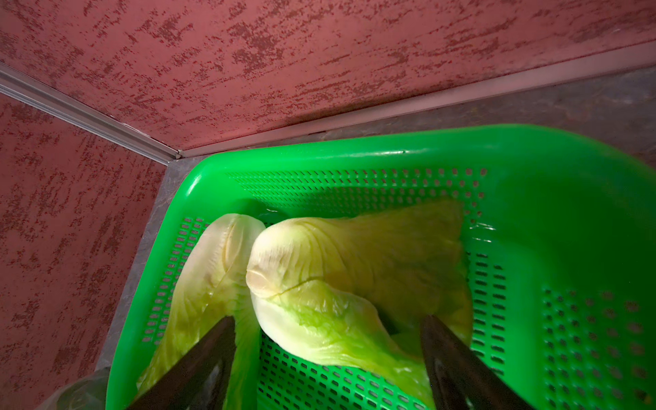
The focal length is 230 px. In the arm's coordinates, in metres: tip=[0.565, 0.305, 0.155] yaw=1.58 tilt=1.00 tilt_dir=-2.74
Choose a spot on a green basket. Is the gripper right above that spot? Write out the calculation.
Green basket: pixel (354, 149)
Where the gripper would land: (360, 328)
Gap right in the image ~ 0.005 m (as if seen from straight overhead; perspective puts the point's pixel left of the landing spot)
Gap up in the image ~ 0.103 m
Image right, in the arm's axes = (cos(yaw), sin(yaw)) = (cos(1.58), sin(1.58)) = (-0.009, 1.000)
Image up, in the arm's axes = (-sin(yaw), cos(yaw)) = (-1.000, -0.009)
Move = gap right * image right + gap up * image up = 0.005 * (-0.009, 1.000) + 0.103 * (-1.000, -0.009) = (-0.103, 0.004) m
New position = tip + move = (0.565, 0.305) + (-0.103, 0.004) = (0.462, 0.309) m
Length of the move = sqrt((-0.103)**2 + 0.004**2) = 0.103 m
Lined up (within 0.02 m)? 0.103 >= 0.02, so no
